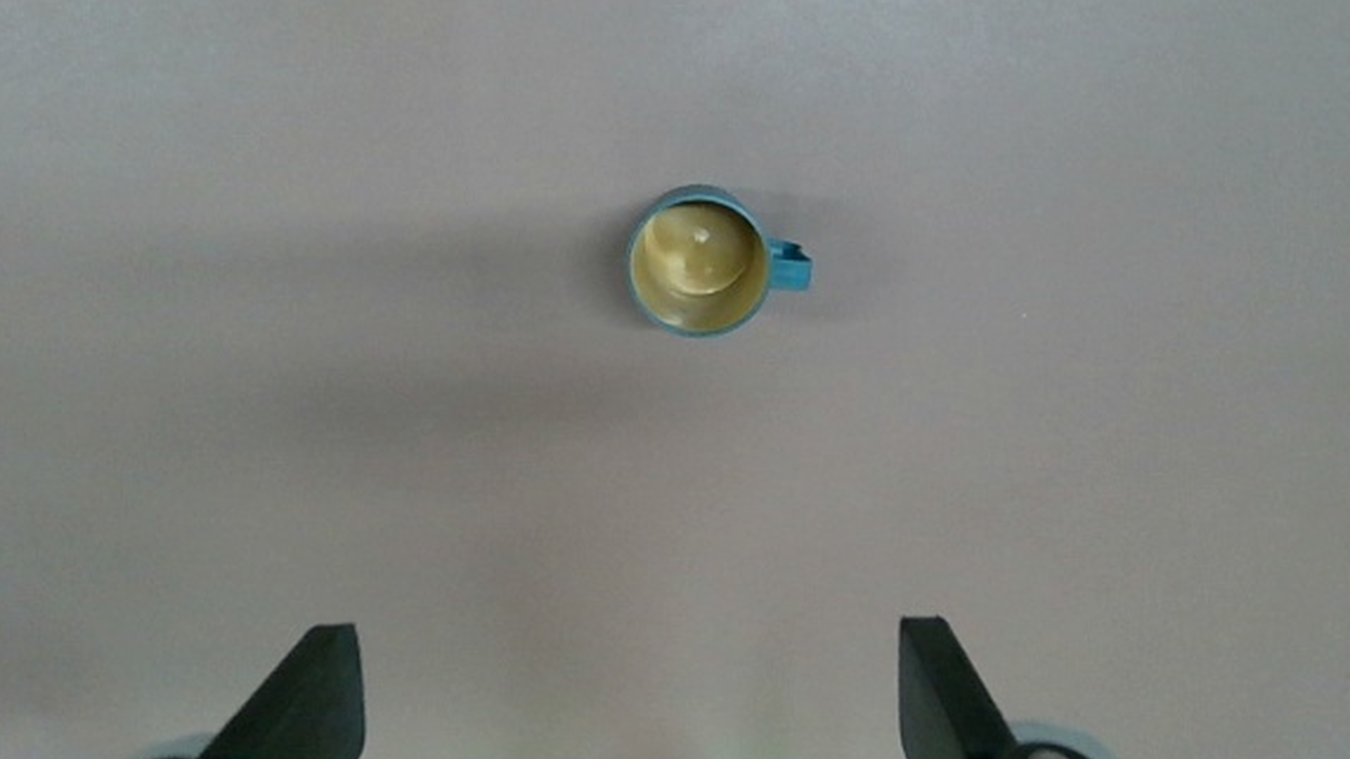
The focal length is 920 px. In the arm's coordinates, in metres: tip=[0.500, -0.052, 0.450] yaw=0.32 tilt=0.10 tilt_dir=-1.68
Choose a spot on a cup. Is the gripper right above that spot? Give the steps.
Cup: pixel (703, 263)
Spot straight below the gripper: (696, 256)
Error right in the picture ≈ 0.006 m
Error up in the picture ≈ -0.005 m
Picture right, in the arm's axes = (cos(yaw), sin(yaw)) = (cos(0.32), sin(0.32)) = (0.949, 0.315)
Picture up, in the arm's axes = (-sin(yaw), cos(yaw)) = (-0.315, 0.949)
Move = error right × picture right + error up × picture up = 0.006 × (0.949, 0.315) + (-0.005) × (-0.315, 0.949) = (0.007, -0.003) m
Target = tip + move = (0.500, -0.052) + (0.007, -0.003) = (0.507, -0.055) m
Length of the move = √(0.007² + (-0.003)²) = 0.008 m
Lined up (within 0.02 m)? 0.008 < 0.02, so yes
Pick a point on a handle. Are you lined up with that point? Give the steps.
Handle: pixel (788, 263)
Spot straight below the gripper: (696, 256)
Error right in the picture ≈ 0.059 m
Error up in the picture ≈ -0.001 m
Picture right, in the arm's axes = (cos(yaw), sin(yaw)) = (cos(0.32), sin(0.32)) = (0.949, 0.315)
Picture up, in the arm's axes = (-sin(yaw), cos(yaw)) = (-0.315, 0.949)
Move = error right × picture right + error up × picture up = 0.059 × (0.949, 0.315) + (-0.001) × (-0.315, 0.949) = (0.056, 0.018) m
Target = tip + move = (0.500, -0.052) + (0.056, 0.018) = (0.556, -0.034) m
Length of the move = √(0.056² + 0.018²) = 0.059 m
Lined up (within 0.02 m)? 0.059 ≥ 0.02, so no
